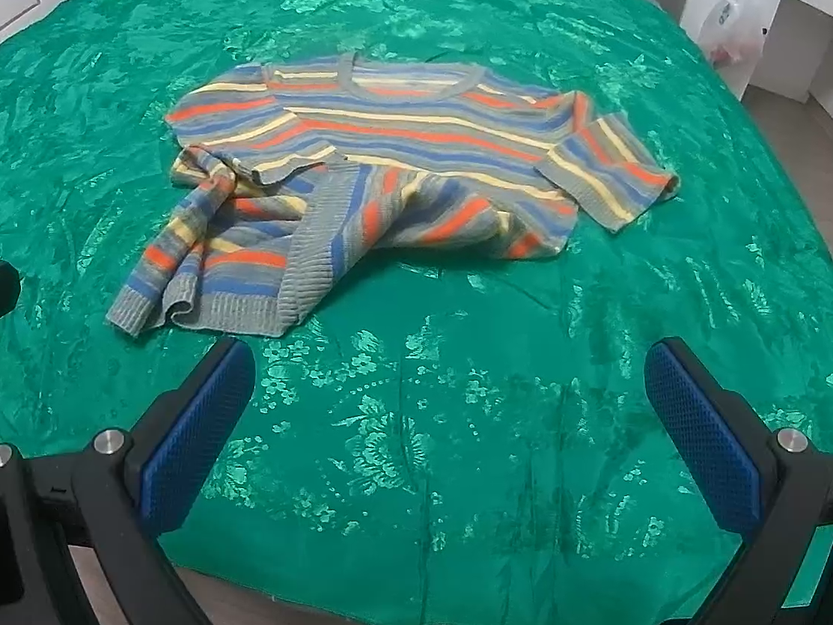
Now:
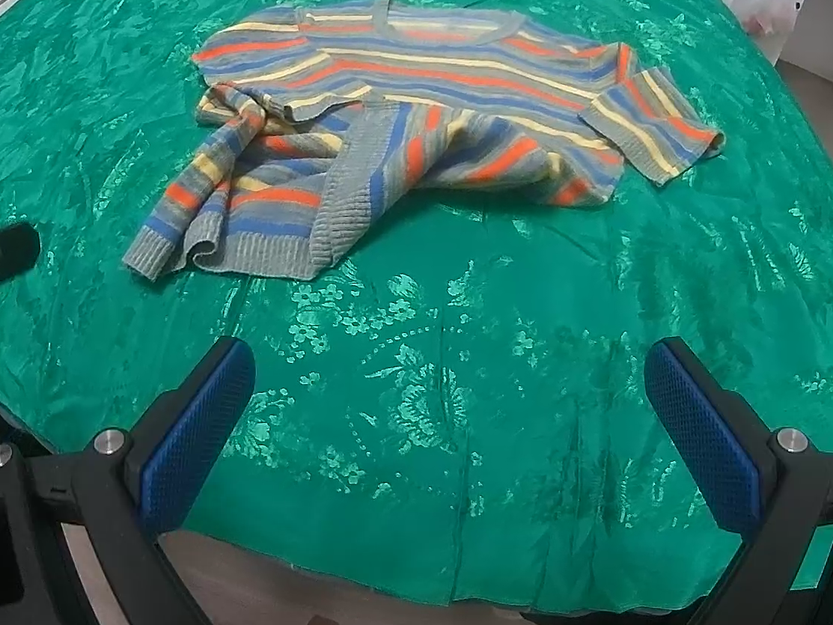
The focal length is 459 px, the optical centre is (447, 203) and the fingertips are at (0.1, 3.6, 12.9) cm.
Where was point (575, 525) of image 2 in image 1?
[534, 557]
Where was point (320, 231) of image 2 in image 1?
[287, 291]
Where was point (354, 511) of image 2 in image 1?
[327, 547]
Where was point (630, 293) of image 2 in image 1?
[581, 339]
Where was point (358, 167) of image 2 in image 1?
[321, 229]
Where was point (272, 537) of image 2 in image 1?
[254, 569]
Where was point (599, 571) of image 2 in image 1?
[561, 599]
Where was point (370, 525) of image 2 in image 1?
[342, 559]
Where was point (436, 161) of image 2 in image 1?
[392, 223]
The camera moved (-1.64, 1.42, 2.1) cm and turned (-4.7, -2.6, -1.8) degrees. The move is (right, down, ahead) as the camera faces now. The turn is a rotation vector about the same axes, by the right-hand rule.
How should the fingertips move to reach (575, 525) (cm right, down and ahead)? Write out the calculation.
Same point in image 1: (534, 557)
Lens distortion: too large to triangulate
Estimated depth ≈ 19.8 cm
Right of the camera ≈ 7.0 cm
Down from the camera ≈ 17.6 cm
From the fingertips = (right, down, depth) − fingertips = (7.0, 17.6, 19.8) − (0.1, 3.6, 12.9) = (6.9, 14.0, 6.9) cm
Between the fingers? no
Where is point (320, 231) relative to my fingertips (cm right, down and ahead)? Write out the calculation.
Same point in image 1: (287, 291)
Lens distortion: too large to triangulate
Estimated depth ≈ 28.7 cm
Right of the camera ≈ -8.2 cm
Down from the camera ≈ 1.8 cm
From the fingertips = (right, down, depth) − fingertips = (-8.2, 1.8, 28.7) − (0.1, 3.6, 12.9) = (-8.3, -1.8, 15.8) cm
Between the fingers? no
